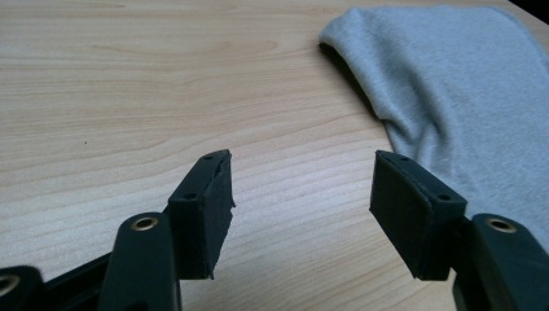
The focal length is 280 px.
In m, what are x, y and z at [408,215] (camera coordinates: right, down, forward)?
(0.037, 0.016, 0.077)

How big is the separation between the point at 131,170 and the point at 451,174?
192 mm

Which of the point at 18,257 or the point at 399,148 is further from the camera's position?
the point at 399,148

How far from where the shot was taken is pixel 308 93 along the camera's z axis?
21.5 centimetres

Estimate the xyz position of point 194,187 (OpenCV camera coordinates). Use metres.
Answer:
(-0.021, 0.008, 0.075)

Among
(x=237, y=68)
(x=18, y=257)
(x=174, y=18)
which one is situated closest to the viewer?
(x=18, y=257)

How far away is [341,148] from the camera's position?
187mm

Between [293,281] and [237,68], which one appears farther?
[237,68]

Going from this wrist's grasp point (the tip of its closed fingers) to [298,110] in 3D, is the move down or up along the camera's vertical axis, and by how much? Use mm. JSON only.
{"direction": "up", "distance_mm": 40}

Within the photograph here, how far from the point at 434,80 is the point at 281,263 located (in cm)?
16.5

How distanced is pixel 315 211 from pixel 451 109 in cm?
12.5

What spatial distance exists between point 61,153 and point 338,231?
149 mm

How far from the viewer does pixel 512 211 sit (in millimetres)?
175

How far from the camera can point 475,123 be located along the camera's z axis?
0.201 m

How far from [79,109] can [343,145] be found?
0.163 meters

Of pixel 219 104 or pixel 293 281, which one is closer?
pixel 293 281

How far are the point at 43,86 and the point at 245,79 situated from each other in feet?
0.411

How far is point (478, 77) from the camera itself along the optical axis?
0.217 metres

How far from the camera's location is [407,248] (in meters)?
0.077

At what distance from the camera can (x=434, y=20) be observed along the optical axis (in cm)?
25.3

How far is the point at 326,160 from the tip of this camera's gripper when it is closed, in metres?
0.069

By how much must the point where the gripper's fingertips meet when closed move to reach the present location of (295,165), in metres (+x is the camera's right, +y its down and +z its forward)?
(0.003, -0.002, 0.057)

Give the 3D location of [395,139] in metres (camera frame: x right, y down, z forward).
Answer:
(0.086, -0.012, 0.199)

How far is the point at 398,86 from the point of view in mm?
209

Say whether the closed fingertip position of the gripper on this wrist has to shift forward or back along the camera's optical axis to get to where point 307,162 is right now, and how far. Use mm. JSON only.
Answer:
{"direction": "forward", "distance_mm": 60}

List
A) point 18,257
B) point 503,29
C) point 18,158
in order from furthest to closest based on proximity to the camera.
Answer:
point 503,29 → point 18,158 → point 18,257

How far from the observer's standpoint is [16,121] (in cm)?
14.9
